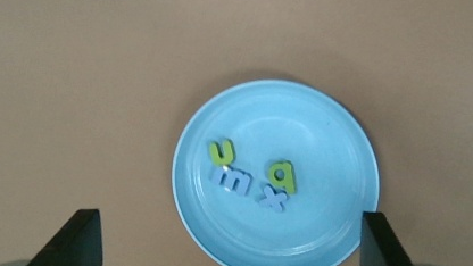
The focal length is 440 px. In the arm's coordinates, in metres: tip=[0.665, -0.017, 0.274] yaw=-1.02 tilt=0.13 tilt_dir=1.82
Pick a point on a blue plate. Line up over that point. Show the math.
Blue plate: at (275, 121)
Where the gripper would land: (283, 118)
Gap right in the picture ≈ -0.007 m
Gap up in the picture ≈ -0.002 m
Picture right, in the arm's axes = (cos(yaw), sin(yaw)) = (cos(-1.02), sin(-1.02)) = (0.523, -0.852)
Picture up, in the arm's axes = (-sin(yaw), cos(yaw)) = (0.852, 0.523)
Move = gap right × picture right + gap up × picture up = -0.007 × (0.523, -0.852) + (-0.002) × (0.852, 0.523) = (-0.005, 0.005) m
Target = tip + move = (0.665, -0.017) + (-0.005, 0.005) = (0.660, -0.012) m
Length of the move = √((-0.005)² + 0.005²) = 0.007 m
Already lined up (within 0.02 m)? 0.007 < 0.02, so yes
